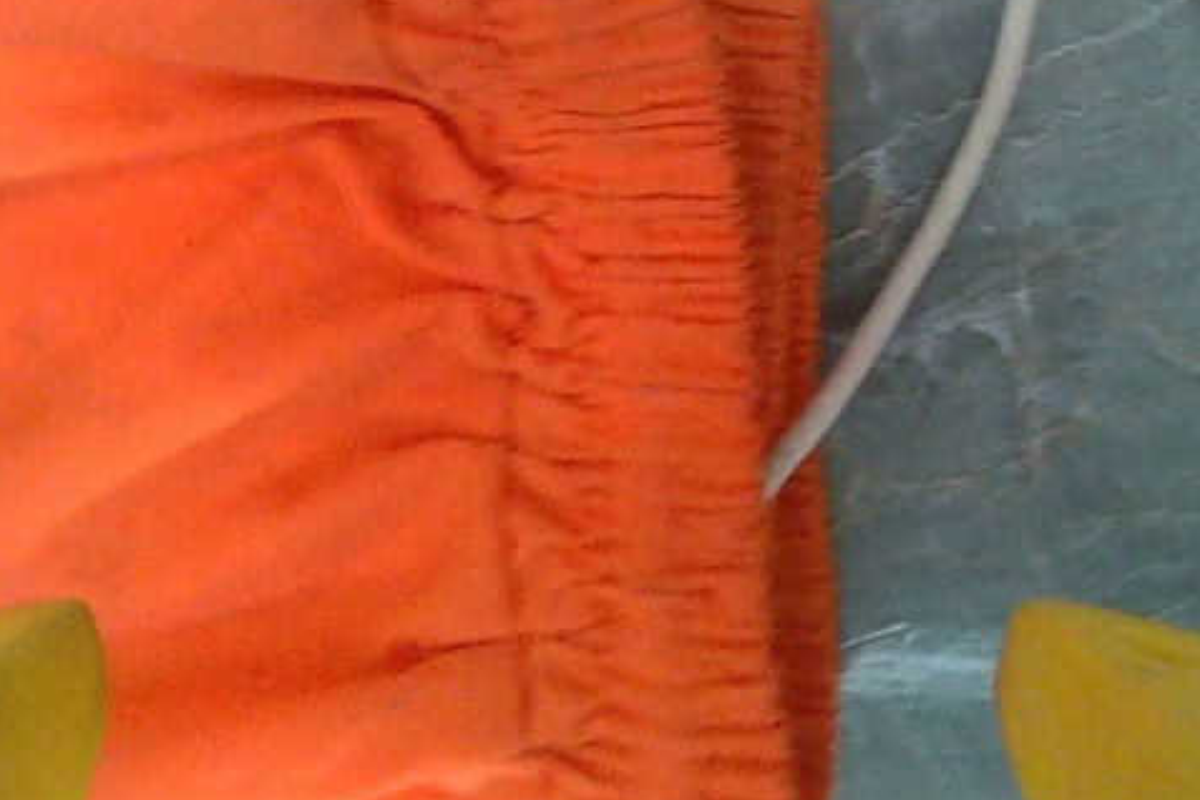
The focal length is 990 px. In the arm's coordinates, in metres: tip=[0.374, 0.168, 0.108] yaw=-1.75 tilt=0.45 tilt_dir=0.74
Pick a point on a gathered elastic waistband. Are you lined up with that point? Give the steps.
Gathered elastic waistband: at (615, 441)
Going straight down, the gripper lands at: (688, 449)
Gap right in the image ≈ -0.011 m
Gap up in the image ≈ 0.000 m
Image right, in the arm's axes = (cos(yaw), sin(yaw)) = (cos(-1.75), sin(-1.75)) = (-0.178, -0.984)
Image up, in the arm's axes = (-sin(yaw), cos(yaw)) = (0.984, -0.178)
Move = gap right × image right + gap up × image up = -0.011 × (-0.178, -0.984) + 0.000 × (0.984, -0.178) = (0.002, 0.011) m
Target = tip + move = (0.374, 0.168) + (0.002, 0.011) = (0.376, 0.179) m
Length of the move = √(0.002² + 0.011²) = 0.011 m
Lined up (within 0.02 m)? 0.011 < 0.02, so yes
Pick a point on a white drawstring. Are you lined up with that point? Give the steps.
White drawstring: at (957, 192)
Going straight down, the gripper lands at: (688, 449)
Gap right in the image ≈ 0.036 m
Gap up in the image ≈ 0.035 m
Image right, in the arm's axes = (cos(yaw), sin(yaw)) = (cos(-1.75), sin(-1.75)) = (-0.178, -0.984)
Image up, in the arm's axes = (-sin(yaw), cos(yaw)) = (0.984, -0.178)
Move = gap right × image right + gap up × image up = 0.036 × (-0.178, -0.984) + 0.035 × (0.984, -0.178) = (0.028, -0.042) m
Target = tip + move = (0.374, 0.168) + (0.028, -0.042) = (0.402, 0.126) m
Length of the move = √(0.028² + (-0.042)²) = 0.050 m
Lined up (within 0.02 m)? 0.050 ≥ 0.02, so no
